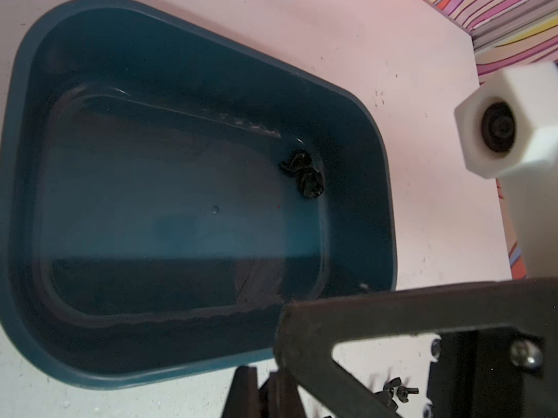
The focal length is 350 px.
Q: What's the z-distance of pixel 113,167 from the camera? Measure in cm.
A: 20.4
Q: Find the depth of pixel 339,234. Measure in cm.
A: 31.5
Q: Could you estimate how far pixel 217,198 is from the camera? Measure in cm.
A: 24.6
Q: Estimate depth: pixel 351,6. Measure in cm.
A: 39.6
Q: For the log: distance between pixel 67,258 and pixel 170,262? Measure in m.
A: 0.058
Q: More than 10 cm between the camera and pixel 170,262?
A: yes
